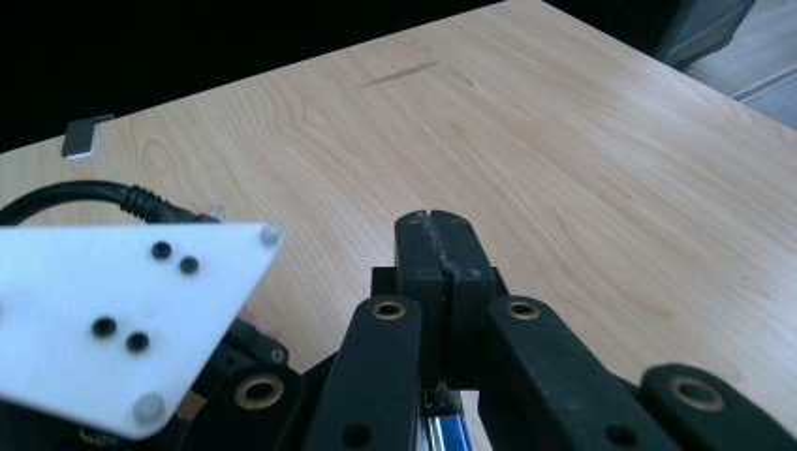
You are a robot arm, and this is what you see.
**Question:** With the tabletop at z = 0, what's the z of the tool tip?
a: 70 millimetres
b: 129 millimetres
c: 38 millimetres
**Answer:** b: 129 millimetres

